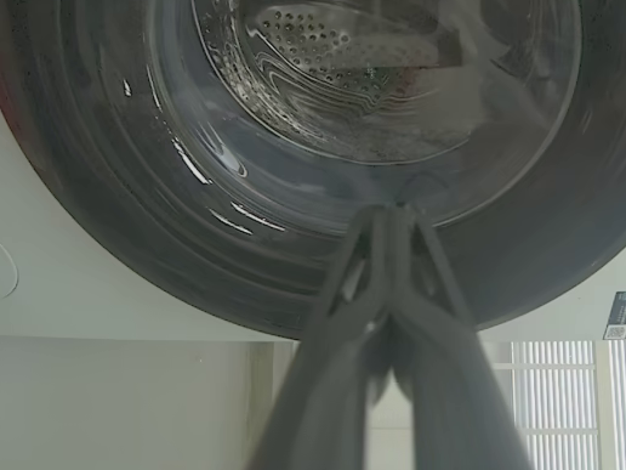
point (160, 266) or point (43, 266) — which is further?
point (43, 266)

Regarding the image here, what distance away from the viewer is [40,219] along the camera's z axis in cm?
56.3

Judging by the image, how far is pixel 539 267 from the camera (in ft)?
1.512

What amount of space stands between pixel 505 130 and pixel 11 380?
0.713 meters

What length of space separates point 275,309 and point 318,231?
0.074 m

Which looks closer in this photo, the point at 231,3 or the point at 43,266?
the point at 231,3

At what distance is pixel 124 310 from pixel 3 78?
0.881 ft

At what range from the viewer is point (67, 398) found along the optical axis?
0.974 metres

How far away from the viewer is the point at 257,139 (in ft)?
1.687

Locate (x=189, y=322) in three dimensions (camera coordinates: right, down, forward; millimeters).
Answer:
(-119, 84, 622)

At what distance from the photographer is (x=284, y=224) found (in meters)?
0.508

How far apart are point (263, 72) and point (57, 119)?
15.2cm

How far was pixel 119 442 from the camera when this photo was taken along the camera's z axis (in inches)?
44.83

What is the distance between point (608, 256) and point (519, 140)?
0.115 meters

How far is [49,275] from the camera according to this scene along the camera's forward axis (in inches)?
24.01

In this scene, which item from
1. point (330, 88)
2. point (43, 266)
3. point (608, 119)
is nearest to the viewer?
point (608, 119)

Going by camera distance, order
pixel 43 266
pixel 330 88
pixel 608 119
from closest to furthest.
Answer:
1. pixel 608 119
2. pixel 330 88
3. pixel 43 266

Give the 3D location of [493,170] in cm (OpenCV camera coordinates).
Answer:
(14.4, -5.1, 46.7)

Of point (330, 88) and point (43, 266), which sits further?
point (43, 266)

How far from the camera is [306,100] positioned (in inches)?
19.63

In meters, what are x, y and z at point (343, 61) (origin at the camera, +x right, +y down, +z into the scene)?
(0.023, -0.138, 0.470)

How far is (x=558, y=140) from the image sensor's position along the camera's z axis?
1.380 feet

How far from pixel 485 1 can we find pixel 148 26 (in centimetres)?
24.1
